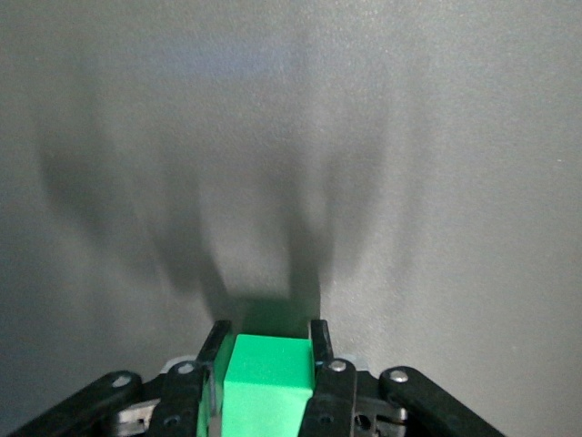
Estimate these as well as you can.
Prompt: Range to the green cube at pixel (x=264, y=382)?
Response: 0.125 m

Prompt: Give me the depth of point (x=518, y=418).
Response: 0.184 m

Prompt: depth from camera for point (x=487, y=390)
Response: 0.178 m

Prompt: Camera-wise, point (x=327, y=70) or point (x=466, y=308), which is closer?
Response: Point (x=327, y=70)

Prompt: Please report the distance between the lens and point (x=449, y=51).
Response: 0.132 m

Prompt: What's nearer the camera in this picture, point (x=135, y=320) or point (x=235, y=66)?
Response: Point (x=235, y=66)

